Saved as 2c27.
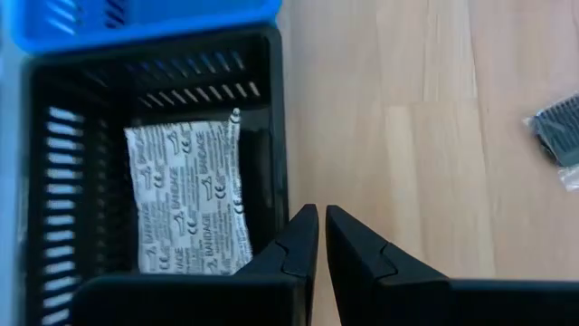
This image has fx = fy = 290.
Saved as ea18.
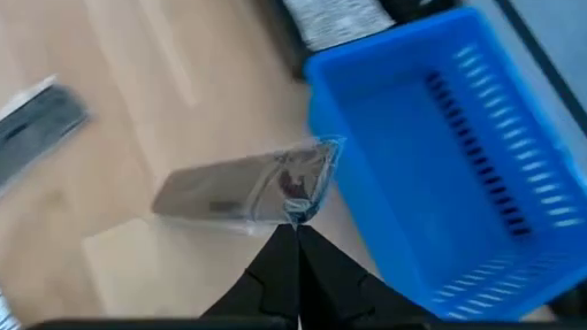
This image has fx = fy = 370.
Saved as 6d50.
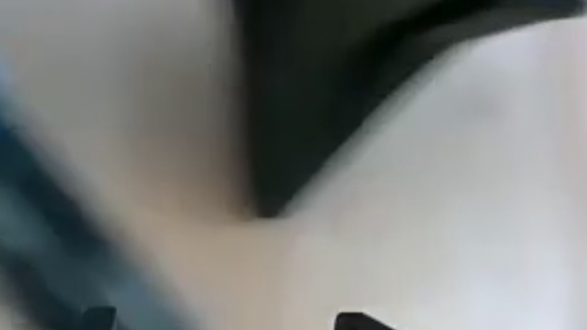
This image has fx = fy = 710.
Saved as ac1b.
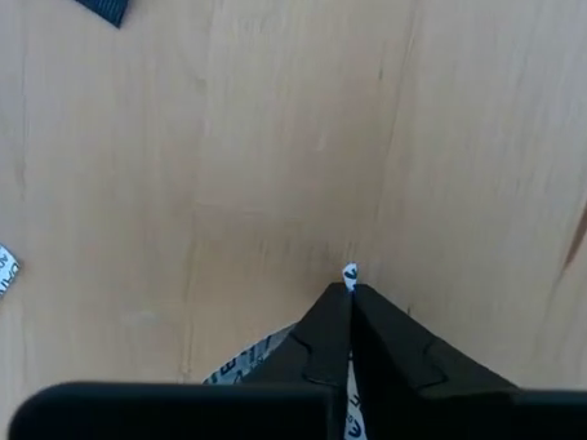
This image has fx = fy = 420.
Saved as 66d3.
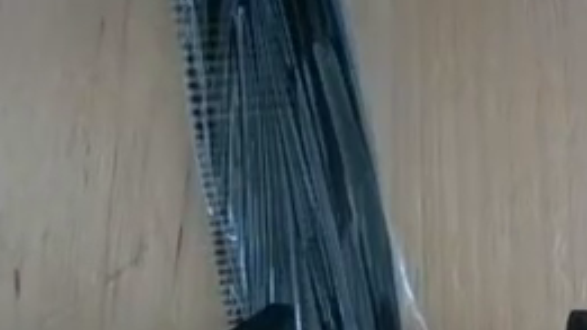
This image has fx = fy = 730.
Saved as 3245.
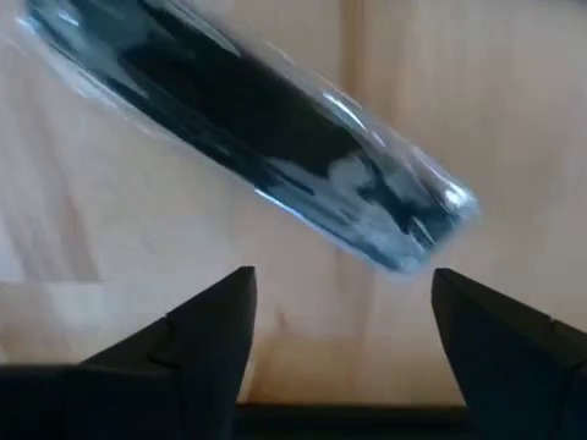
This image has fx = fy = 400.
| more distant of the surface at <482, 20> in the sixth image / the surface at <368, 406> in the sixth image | The surface at <368, 406> in the sixth image. |
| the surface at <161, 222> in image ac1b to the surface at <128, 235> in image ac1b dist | 1.0 centimeters. |
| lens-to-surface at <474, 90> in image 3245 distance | 10.1 centimeters. |
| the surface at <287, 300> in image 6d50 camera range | 17.4 centimeters. |
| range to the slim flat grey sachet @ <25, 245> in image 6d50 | 14.4 centimeters. |
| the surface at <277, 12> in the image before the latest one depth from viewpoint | 13.1 centimeters. |
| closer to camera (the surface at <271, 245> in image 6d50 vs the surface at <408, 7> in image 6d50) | The surface at <408, 7> in image 6d50. |
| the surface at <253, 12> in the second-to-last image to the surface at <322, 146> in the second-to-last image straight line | 2.7 centimeters. |
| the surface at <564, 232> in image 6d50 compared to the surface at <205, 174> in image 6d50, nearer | The surface at <205, 174> in image 6d50. |
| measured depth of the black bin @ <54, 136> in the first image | 13.3 centimeters. |
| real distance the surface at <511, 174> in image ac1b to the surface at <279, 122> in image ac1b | 5.7 centimeters. |
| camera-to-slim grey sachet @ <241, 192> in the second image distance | 13.8 centimeters. |
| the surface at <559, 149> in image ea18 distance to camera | 21.0 centimeters. |
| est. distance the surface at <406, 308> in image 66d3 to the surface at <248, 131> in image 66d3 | 4.1 centimeters. |
